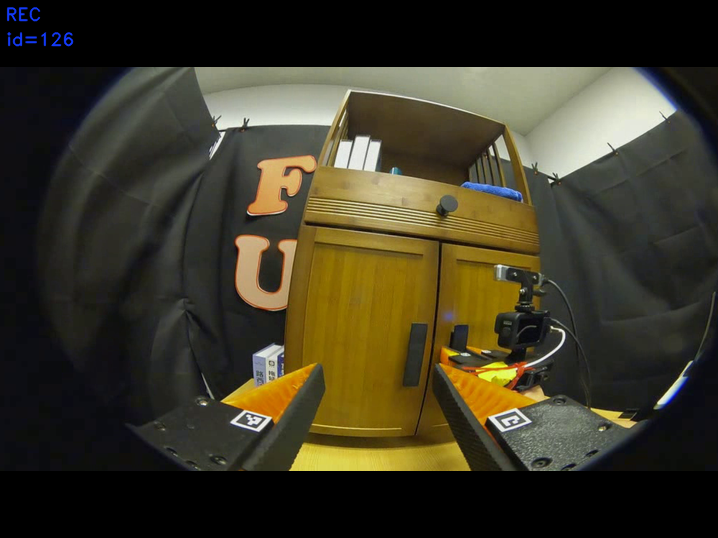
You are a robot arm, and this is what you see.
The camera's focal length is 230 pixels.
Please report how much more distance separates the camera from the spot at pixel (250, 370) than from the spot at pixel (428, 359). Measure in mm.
approximately 483 mm
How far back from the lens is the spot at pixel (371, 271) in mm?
approximately 431 mm
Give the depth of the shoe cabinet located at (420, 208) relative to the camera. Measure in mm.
approximately 452 mm
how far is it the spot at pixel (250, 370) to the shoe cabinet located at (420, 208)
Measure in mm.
approximately 1042 mm
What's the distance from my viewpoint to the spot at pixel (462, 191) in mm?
approximately 467 mm
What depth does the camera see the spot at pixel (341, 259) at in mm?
approximately 429 mm
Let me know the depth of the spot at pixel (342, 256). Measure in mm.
approximately 430 mm
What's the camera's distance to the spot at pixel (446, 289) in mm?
approximately 434 mm
